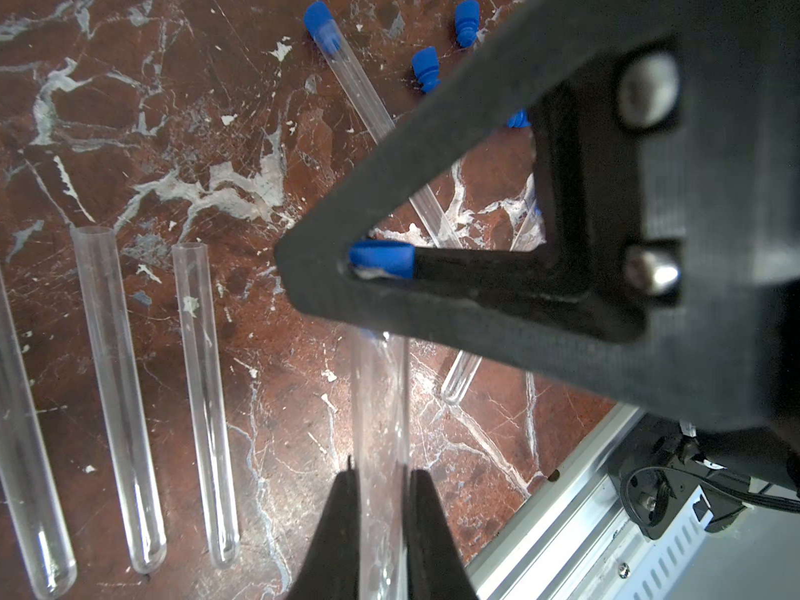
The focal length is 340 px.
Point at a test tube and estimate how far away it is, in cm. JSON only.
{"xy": [94, 242], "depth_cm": 15.8}
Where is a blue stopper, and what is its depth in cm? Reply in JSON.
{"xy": [424, 61], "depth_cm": 20.7}
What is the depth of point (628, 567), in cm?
25.1
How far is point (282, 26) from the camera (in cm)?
19.3
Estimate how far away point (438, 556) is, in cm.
6.4
